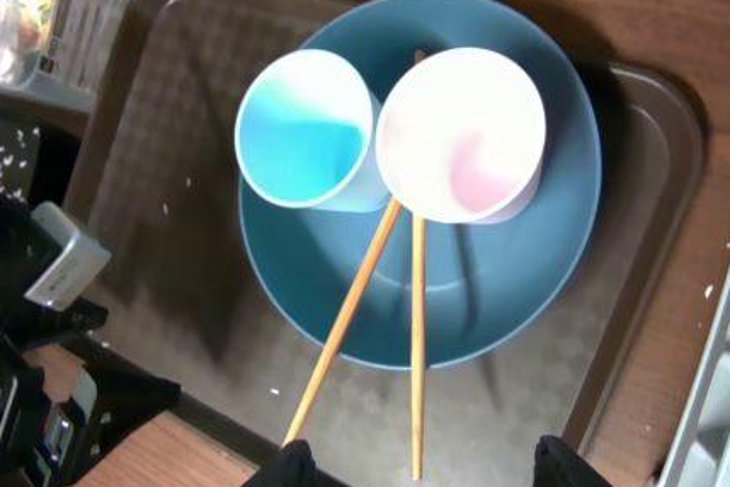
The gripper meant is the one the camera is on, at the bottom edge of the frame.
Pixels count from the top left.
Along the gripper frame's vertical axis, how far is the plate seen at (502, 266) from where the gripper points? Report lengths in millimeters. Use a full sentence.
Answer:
In the gripper's frame, the vertical correction needed to align with the plate seen at (502, 266) is 51 millimeters down.
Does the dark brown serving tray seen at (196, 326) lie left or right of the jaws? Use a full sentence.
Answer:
From the hand's current position, the dark brown serving tray is to the left.
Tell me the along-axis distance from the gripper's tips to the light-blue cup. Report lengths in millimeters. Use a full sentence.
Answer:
Projected onto the approach axis, the distance from the fingertips to the light-blue cup comes to 234 millimeters.
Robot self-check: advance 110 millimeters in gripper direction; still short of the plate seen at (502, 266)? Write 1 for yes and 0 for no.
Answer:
1
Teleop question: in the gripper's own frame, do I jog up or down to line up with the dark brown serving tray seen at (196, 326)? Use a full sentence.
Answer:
In the end effector's frame, the vertical direction toward the dark brown serving tray seen at (196, 326) is down.
